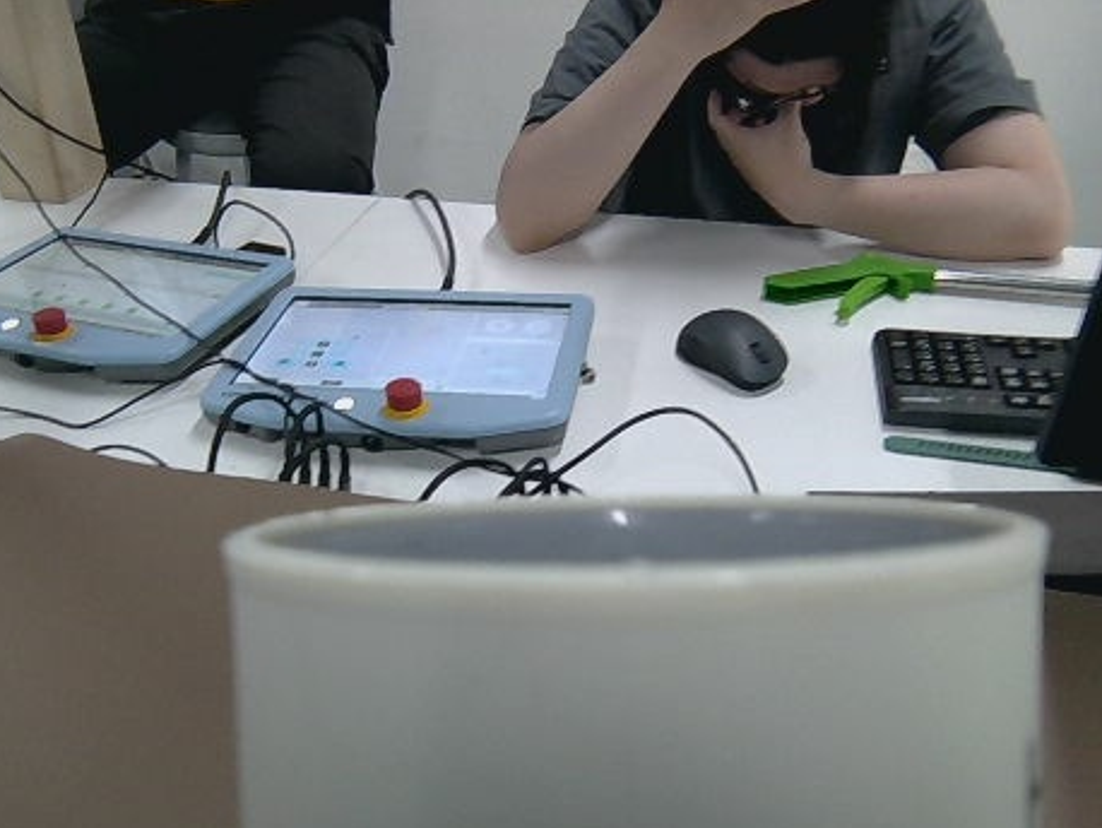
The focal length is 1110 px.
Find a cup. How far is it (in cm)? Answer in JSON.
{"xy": [660, 764], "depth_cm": 10.6}
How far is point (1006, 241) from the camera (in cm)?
107.8
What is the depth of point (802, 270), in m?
1.080
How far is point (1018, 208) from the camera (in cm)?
106.7
